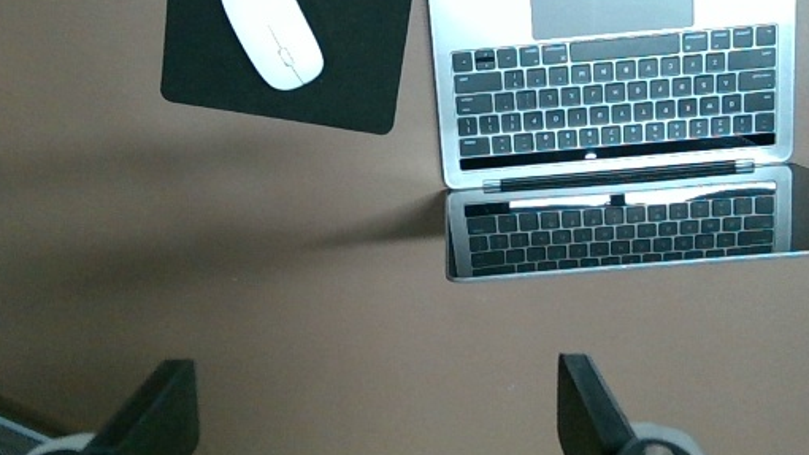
Is the tool tip left of the laptop at column 613, row 59? yes
Along the direction of approach, how far does the laptop at column 613, row 59 lie ahead of the tips? Tell me briefly. Around 361 mm to go.
Determine, in the wrist camera frame, whether the TCP must shift up or down to point straight at the laptop at column 613, row 59. Answer in a sentence. Shift up, then it points at the laptop at column 613, row 59.
